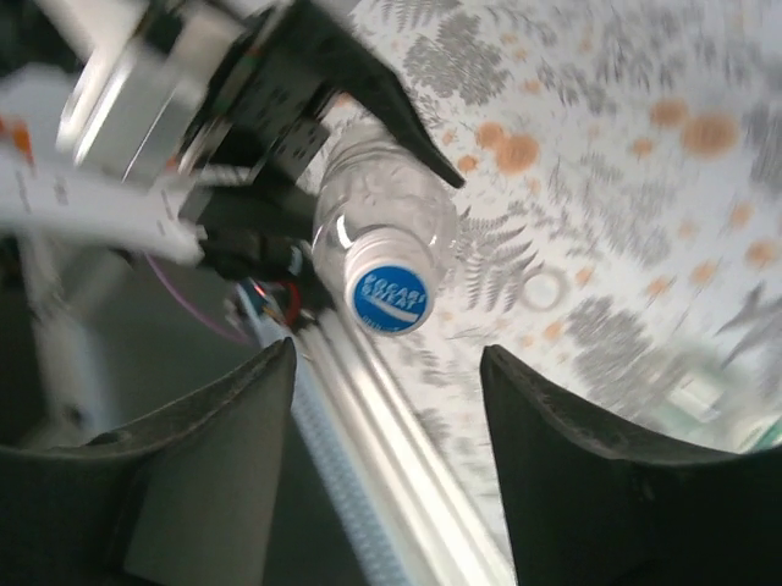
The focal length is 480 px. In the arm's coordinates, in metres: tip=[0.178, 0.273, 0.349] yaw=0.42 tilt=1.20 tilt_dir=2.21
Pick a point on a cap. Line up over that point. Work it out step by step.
Cap: at (387, 297)
Going straight down, the gripper lands at: (571, 403)
Gap right in the picture ≈ 0.000 m
Gap up in the picture ≈ 0.017 m
Picture right, in the arm's axes = (cos(yaw), sin(yaw)) = (cos(0.42), sin(0.42)) = (0.913, 0.408)
Picture up, in the arm's axes = (-sin(yaw), cos(yaw)) = (-0.408, 0.913)
Move = gap right × picture right + gap up × picture up = 0.000 × (0.913, 0.408) + 0.017 × (-0.408, 0.913) = (-0.007, 0.016) m
Target = tip + move = (0.178, 0.273) + (-0.007, 0.016) = (0.171, 0.289) m
Length of the move = √((-0.007)² + 0.016²) = 0.017 m
Lined up already (within 0.02 m)? 0.017 < 0.02, so yes
